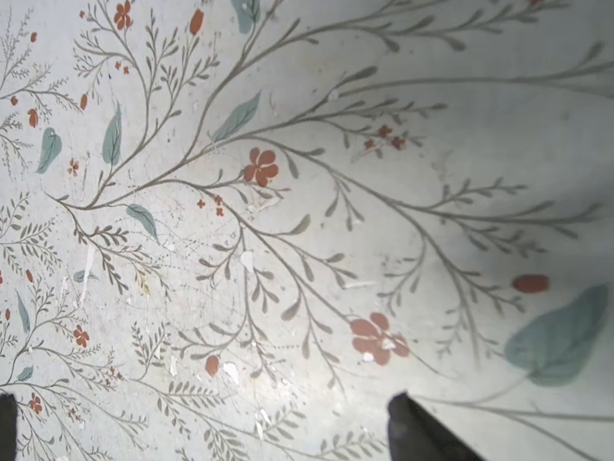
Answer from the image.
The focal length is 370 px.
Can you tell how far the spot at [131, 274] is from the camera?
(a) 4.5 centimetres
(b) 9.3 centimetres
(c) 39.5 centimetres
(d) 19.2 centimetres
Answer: d
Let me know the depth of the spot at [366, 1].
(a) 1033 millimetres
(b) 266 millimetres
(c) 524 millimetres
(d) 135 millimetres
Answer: d
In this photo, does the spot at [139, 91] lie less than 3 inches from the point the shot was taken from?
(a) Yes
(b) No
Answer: b
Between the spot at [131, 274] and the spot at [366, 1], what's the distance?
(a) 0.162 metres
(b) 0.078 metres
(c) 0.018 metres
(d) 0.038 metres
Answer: a
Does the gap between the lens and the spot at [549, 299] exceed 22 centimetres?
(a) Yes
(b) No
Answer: b
